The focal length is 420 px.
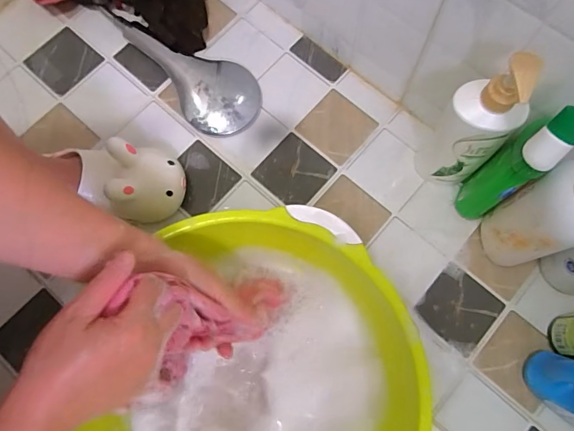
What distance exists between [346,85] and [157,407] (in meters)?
0.53

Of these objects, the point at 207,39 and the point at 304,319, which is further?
the point at 207,39

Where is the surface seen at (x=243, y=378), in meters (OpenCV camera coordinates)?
(-0.053, 0.199, 0.516)

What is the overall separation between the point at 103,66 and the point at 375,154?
1.499 ft

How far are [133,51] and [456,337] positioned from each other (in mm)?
651

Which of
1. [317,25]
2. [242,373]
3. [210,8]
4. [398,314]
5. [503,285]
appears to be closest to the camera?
[398,314]

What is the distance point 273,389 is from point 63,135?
487 millimetres

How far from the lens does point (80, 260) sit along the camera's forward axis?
1.160 ft

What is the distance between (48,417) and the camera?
279mm

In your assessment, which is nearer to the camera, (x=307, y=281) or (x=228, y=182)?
(x=307, y=281)

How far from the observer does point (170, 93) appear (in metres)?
0.67

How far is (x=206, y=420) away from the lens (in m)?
0.51

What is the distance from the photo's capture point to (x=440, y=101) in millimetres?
570

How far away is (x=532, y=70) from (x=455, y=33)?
4.81 inches

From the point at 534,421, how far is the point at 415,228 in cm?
28.7

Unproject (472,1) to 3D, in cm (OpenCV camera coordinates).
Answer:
(19.2, -22.1, 43.5)

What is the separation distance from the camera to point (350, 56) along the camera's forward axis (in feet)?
2.14

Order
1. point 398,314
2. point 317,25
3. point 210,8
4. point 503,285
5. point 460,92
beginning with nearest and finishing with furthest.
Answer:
point 398,314 < point 460,92 < point 503,285 < point 317,25 < point 210,8

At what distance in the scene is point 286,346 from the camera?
1.725 ft

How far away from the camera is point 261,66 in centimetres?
68.3

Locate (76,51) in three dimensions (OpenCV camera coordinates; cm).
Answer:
(-34.6, -26.9, 70.6)

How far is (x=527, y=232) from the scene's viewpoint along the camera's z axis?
476mm
